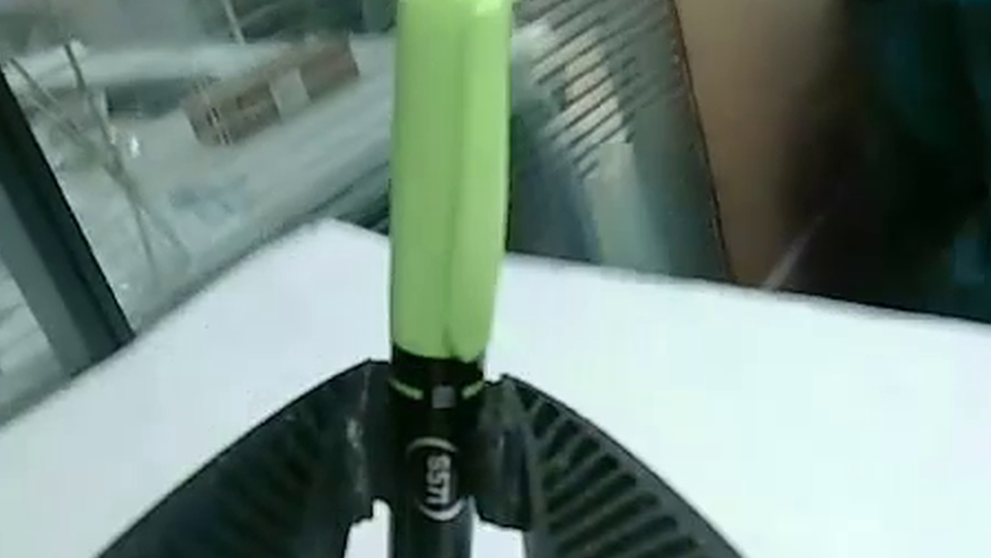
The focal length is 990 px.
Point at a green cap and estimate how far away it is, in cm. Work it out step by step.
Location: (455, 5)
Opposite edges: (394, 155), (506, 160)
Span in the image = sqrt((506 - 394)^2 + (160 - 155)^2) = 112 px
True span ≈ 1.3 cm
Depth = focal length * true span / span in the image = 990 * 1.3 / 112 = 11.5 cm
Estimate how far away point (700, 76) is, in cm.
107.9
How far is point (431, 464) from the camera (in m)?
0.130
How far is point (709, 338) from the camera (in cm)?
54.6
